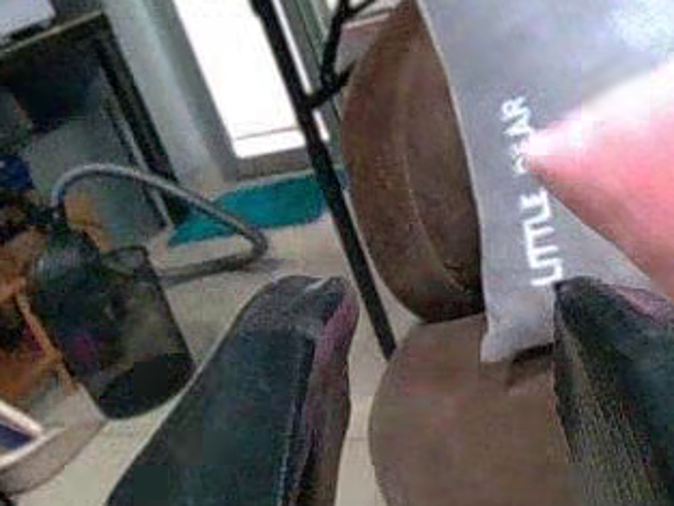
lens-to-spot at pixel (x=664, y=453) distance = 66 mm
Distance (the spot at pixel (x=629, y=306), the spot at pixel (x=664, y=453)) = 21 mm
d(the spot at pixel (x=604, y=371), the spot at pixel (x=662, y=461)) = 16 mm
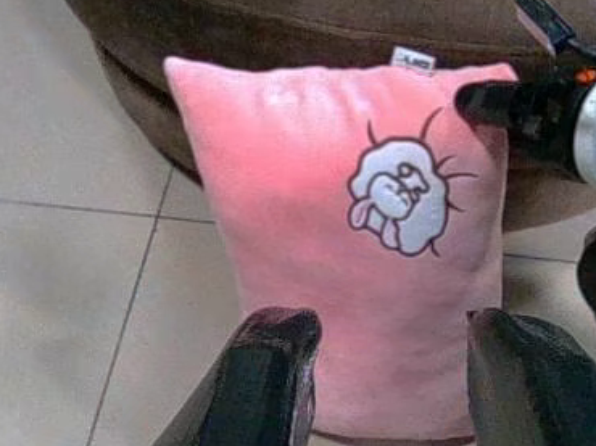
lens-to-spot at pixel (x=203, y=155) distance = 525 mm
Distance (the spot at pixel (x=347, y=99), the spot at pixel (x=252, y=21)) = 115 mm
d(the spot at pixel (x=203, y=155), the spot at pixel (x=561, y=384)) = 471 mm
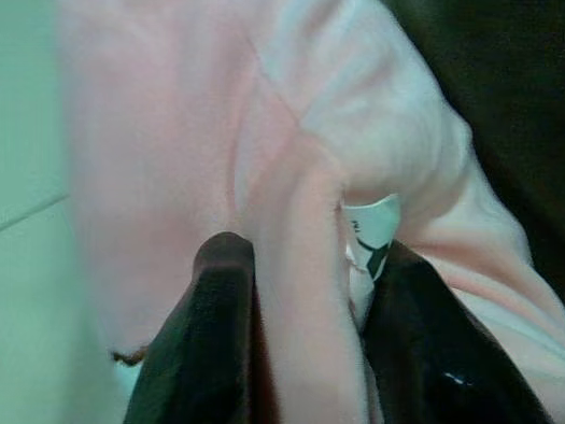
lens-to-spot at pixel (x=263, y=368) distance = 67 mm
Distance (the spot at pixel (x=290, y=341), the spot at pixel (x=263, y=368)) = 6 mm
d(the spot at pixel (x=370, y=352), the spot at pixel (x=498, y=347)) = 19 mm
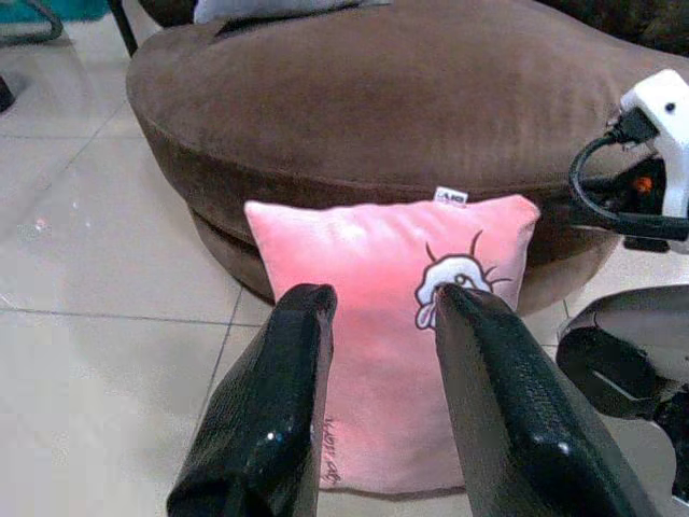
lens-to-spot at pixel (x=408, y=102) distance = 450 mm
Distance (the spot at pixel (x=600, y=38), the spot at pixel (x=280, y=371)) = 636 mm
d(the spot at pixel (x=408, y=102), the spot at pixel (x=328, y=334)) = 406 mm
